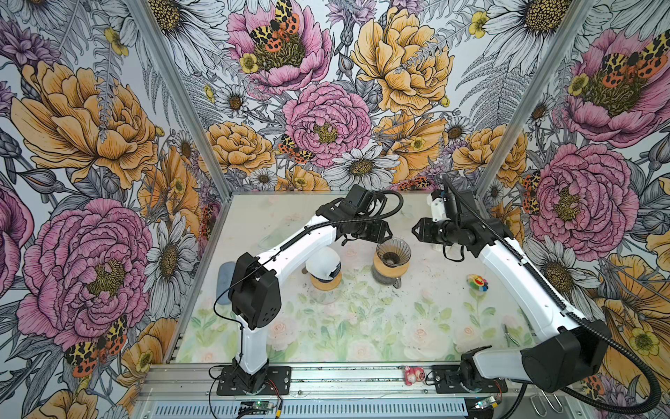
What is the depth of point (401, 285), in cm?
88.0
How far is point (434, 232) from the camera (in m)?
0.691
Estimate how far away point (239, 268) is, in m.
0.502
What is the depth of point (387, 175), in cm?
120.9
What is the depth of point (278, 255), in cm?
51.8
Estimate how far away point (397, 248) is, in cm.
88.7
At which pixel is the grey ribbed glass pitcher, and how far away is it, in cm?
(381, 278), 92.6 cm
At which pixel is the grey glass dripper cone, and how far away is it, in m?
(395, 252), 0.895 m
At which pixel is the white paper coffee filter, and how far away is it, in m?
(327, 259), 0.807 m
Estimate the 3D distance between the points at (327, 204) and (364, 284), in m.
0.430
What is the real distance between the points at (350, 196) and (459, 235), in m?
0.269
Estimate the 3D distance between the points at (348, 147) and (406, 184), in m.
0.351
